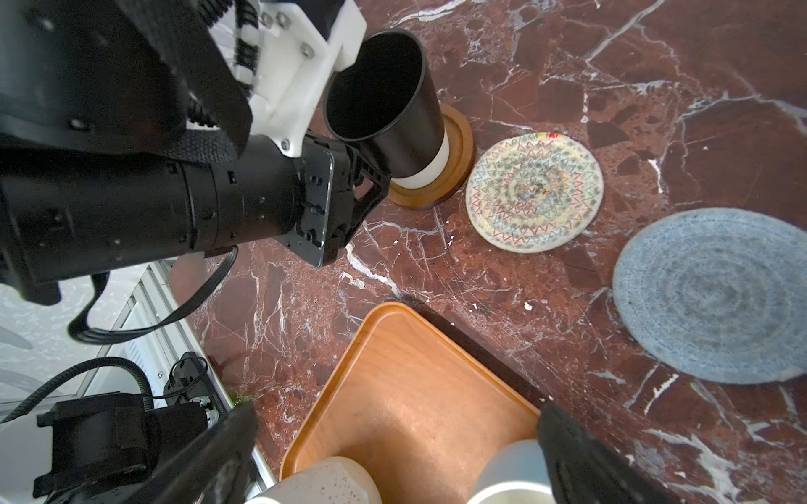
The axial distance from the jaws to the blue-grey coaster at (710, 274) is 97 mm.
Measured from the fingertips in the gripper frame, the brown wooden coaster at (413, 198) lies 24 mm right, 4 mm up and 221 mm forward.
In the left-right direction, the blue-grey coaster at (710, 274) is displaced from the claw by 210 mm right.
